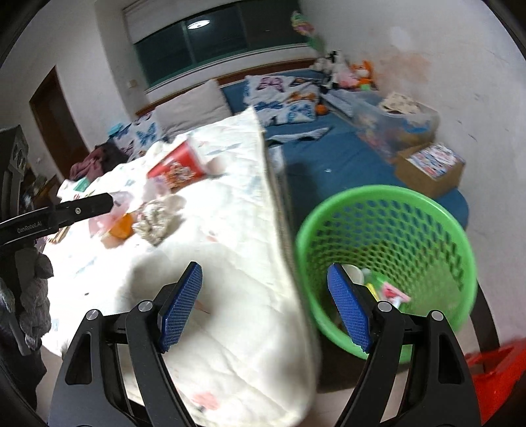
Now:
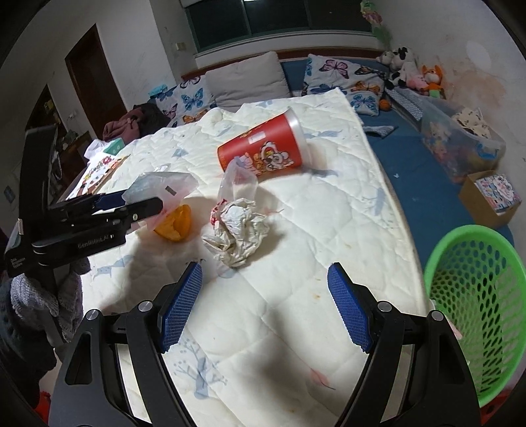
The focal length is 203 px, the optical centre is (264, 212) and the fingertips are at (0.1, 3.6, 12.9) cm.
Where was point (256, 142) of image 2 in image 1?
[167, 163]
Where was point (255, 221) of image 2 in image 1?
[160, 210]
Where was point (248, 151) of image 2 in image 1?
[164, 171]
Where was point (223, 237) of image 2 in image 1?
[143, 223]
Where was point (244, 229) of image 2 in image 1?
[154, 216]
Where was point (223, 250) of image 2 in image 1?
[144, 232]
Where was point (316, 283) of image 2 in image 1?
[198, 244]
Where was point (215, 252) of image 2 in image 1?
[141, 234]
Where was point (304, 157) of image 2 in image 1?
[201, 167]
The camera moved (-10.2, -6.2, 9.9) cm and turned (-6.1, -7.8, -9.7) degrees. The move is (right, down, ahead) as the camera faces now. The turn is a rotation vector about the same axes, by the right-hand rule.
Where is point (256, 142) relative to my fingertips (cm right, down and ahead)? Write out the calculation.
Match in image 1: (167, 163)
Lens distortion: too large to triangulate
Estimated depth: about 24.8 cm
Right of the camera: about -1.1 cm
Down from the camera: about -8.9 cm
Offset = (right, down, depth) - fingertips = (-1.1, -8.9, 24.8) - (0.1, 3.6, 12.9) = (-1.2, -12.5, 11.9) cm
Between the fingers? no
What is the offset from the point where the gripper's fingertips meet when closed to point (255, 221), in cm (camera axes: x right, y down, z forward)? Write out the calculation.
Match in image 1: (160, 210)
Lens distortion: too large to triangulate
Estimated depth: about 18.5 cm
Right of the camera = (x - centre x) * depth / focal length = (255 - 264) * 18.5 / 203 = -0.8 cm
Down from the camera = (y - centre y) * depth / focal length = (221 - 212) * 18.5 / 203 = 0.8 cm
Offset = (right, down, depth) - fingertips = (-0.8, 0.8, 18.5) - (0.1, 3.6, 12.9) = (-0.9, -2.8, 5.6) cm
Between the fingers? no
